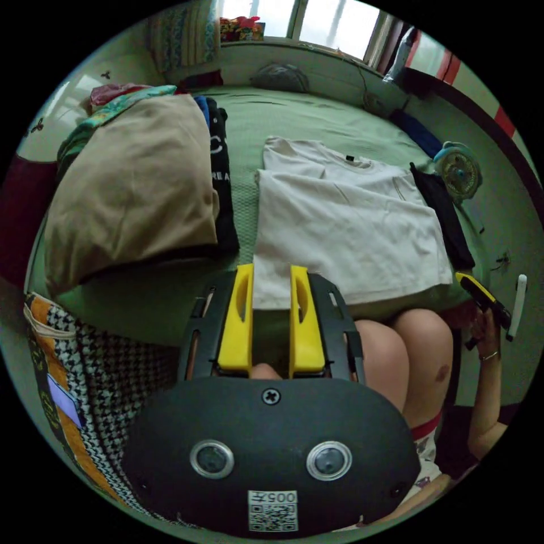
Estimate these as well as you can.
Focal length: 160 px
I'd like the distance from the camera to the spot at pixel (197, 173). 7.2 in
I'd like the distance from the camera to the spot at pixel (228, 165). 9.9 in
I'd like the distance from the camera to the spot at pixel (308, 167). 13.5 in
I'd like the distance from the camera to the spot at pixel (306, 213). 12.2 in
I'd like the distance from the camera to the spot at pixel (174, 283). 9.8 in
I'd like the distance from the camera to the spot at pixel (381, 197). 14.1 in
